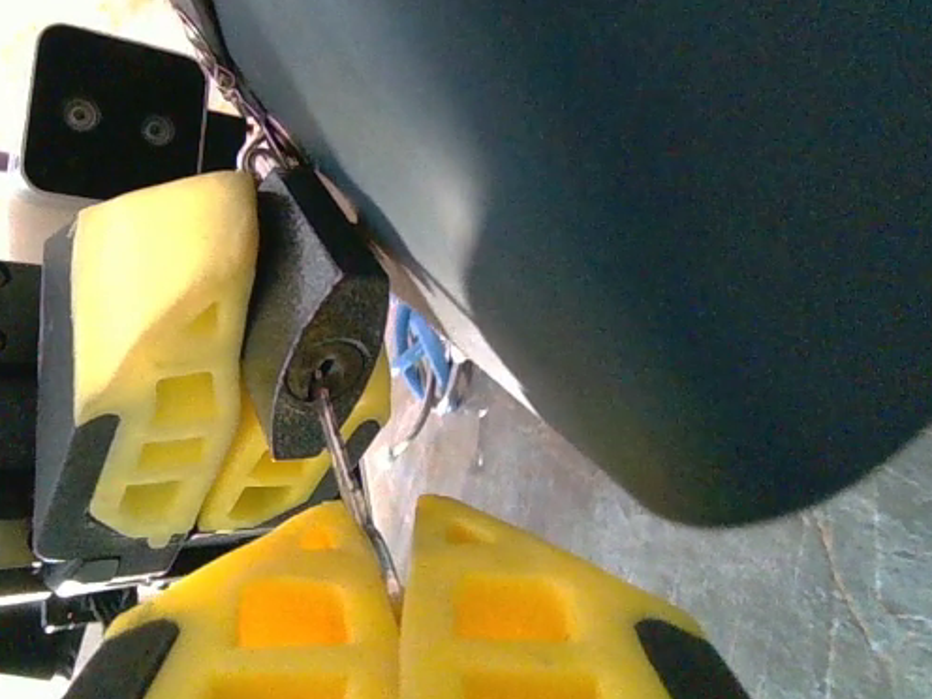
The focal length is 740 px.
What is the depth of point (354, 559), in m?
0.074
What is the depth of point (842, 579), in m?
0.135
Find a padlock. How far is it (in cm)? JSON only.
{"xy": [318, 303], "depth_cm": 8.9}
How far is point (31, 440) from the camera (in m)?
0.148
